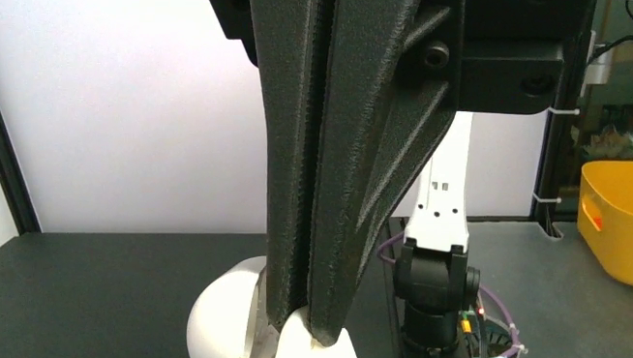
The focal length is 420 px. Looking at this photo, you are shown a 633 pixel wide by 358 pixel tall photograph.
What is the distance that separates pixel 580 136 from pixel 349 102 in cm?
324.3

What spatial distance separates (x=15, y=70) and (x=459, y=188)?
0.782 m

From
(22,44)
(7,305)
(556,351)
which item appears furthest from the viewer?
(22,44)

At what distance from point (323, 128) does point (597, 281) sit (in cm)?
69.3

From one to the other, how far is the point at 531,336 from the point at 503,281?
0.110 meters

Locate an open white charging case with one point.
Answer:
(215,344)

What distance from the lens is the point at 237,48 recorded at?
70.3cm

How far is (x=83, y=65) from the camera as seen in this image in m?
0.728

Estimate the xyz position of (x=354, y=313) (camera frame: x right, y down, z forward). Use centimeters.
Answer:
(5.2, 18.5, 58.2)

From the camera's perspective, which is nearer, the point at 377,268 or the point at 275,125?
the point at 275,125

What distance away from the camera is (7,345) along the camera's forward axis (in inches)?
21.40

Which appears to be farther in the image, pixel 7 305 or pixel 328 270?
pixel 7 305

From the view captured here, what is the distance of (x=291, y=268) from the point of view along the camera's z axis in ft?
0.288

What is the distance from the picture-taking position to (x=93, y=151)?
0.790m

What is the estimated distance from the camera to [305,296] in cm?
9.1

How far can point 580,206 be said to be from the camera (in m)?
0.699

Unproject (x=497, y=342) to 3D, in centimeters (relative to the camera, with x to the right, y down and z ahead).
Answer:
(22.1, 19.9, 51.9)

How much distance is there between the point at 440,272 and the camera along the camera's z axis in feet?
1.432
